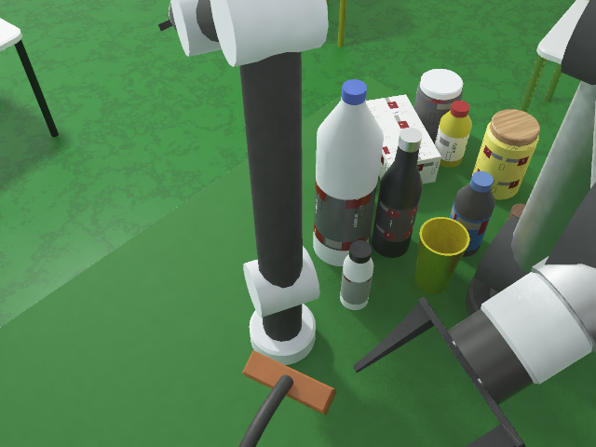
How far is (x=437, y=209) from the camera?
1.037 metres

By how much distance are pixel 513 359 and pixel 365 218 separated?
1.497 ft

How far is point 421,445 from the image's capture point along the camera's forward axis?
0.781 m

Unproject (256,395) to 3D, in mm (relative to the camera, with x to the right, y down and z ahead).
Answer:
(-55, 230, 824)

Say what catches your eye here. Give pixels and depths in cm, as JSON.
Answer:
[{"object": "jar", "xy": [507, 150], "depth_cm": 95.9}]

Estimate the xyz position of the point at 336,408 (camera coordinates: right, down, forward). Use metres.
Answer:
(0.051, 0.244, 0.812)

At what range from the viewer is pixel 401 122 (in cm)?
108.4

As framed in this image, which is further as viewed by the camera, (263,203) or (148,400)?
(148,400)

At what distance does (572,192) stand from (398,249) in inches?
12.76

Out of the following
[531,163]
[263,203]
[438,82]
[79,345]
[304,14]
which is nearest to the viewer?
[304,14]

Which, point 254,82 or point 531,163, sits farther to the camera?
point 531,163

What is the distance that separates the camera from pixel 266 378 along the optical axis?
60.0 centimetres

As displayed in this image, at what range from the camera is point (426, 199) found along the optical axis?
3.445ft

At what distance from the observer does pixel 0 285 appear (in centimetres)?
197.5

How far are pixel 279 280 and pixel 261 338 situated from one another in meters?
0.146

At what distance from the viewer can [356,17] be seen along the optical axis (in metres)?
2.976

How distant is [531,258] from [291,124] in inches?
15.21

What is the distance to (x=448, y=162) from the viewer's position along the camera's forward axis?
109.1cm
